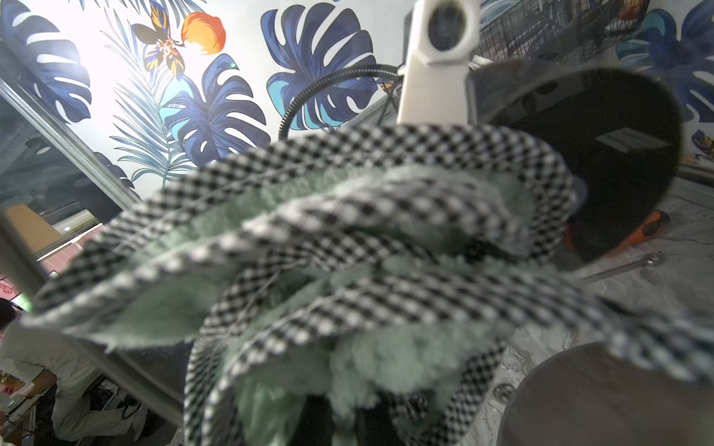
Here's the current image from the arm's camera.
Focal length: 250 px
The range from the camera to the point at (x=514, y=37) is 502 millimetres.
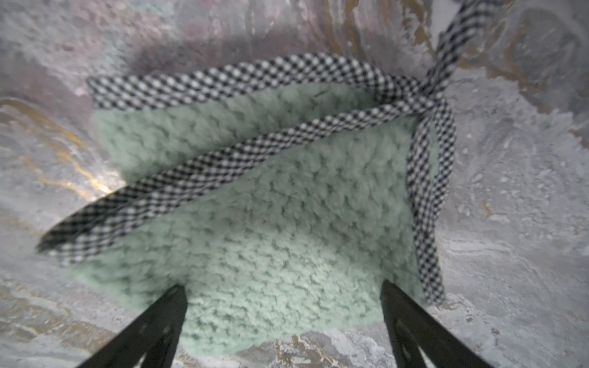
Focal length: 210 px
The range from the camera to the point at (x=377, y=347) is 156 millimetres.
